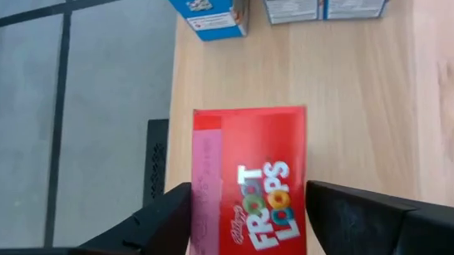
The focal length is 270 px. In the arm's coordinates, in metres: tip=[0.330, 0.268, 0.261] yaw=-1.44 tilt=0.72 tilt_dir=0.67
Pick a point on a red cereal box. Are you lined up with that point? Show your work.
Red cereal box: pixel (248, 247)
Where the gripper would land, going straight down: (248, 195)
Offset right in the picture ≈ 0.002 m
Offset up in the picture ≈ -0.019 m
Picture right, in the arm's axes = (cos(yaw), sin(yaw)) = (cos(-1.44), sin(-1.44)) = (0.130, -0.991)
Picture up, in the arm's axes = (-sin(yaw), cos(yaw)) = (0.991, 0.130)
Move = offset right * picture right + offset up * picture up = 0.002 * (0.130, -0.991) + (-0.019) * (0.991, 0.130) = (-0.019, -0.004) m
Target = tip + move = (0.330, 0.268) + (-0.019, -0.004) = (0.311, 0.264) m
Distance to move = sqrt((-0.019)^2 + (-0.004)^2) = 0.019 m
Lined up (within 0.02 m)? 0.019 < 0.02, so yes
